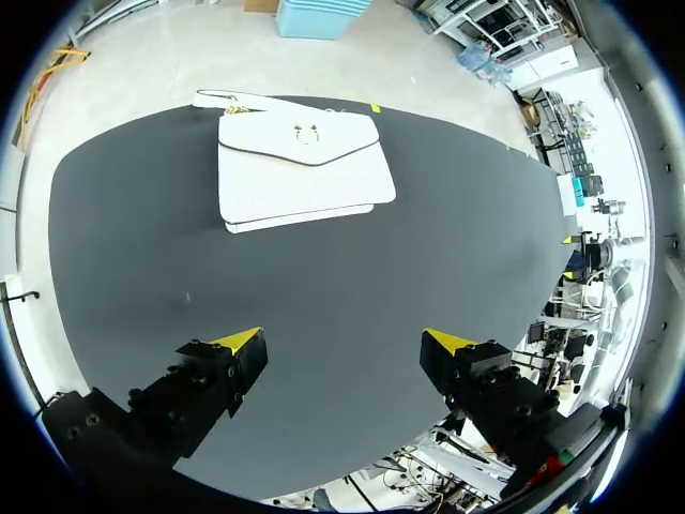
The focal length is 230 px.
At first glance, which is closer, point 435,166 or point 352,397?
point 352,397

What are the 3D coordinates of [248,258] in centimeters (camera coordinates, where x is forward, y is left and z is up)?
(25.8, 11.3, -0.4)

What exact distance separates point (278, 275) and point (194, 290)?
4.33 inches

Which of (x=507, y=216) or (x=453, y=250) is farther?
(x=507, y=216)

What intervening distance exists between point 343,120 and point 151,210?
10.42 inches

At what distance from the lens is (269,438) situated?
0.25m

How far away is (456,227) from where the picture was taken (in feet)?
1.34

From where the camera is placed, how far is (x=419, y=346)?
365 millimetres

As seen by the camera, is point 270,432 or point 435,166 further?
point 435,166

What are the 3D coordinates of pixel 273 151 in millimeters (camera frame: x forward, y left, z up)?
(205, 69, 104)

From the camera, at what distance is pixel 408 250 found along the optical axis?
35.5 cm

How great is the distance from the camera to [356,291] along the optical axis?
1.036 ft

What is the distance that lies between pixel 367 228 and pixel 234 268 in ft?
0.62

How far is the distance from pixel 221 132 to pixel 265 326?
23.2 centimetres

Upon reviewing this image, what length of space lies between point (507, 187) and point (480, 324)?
424mm

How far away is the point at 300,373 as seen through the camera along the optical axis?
10.98 inches

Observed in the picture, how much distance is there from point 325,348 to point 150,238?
0.28 metres

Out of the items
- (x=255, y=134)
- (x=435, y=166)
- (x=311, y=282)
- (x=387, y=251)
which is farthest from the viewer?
(x=435, y=166)

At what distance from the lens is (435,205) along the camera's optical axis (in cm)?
38.5

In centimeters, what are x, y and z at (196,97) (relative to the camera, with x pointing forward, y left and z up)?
(18.0, 17.5, 18.9)

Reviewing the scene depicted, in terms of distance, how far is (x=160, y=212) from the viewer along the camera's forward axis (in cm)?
20.9

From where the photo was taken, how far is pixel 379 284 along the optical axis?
0.33 metres

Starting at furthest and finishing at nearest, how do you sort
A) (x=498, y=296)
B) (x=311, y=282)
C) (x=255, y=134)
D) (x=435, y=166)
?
(x=498, y=296)
(x=435, y=166)
(x=311, y=282)
(x=255, y=134)
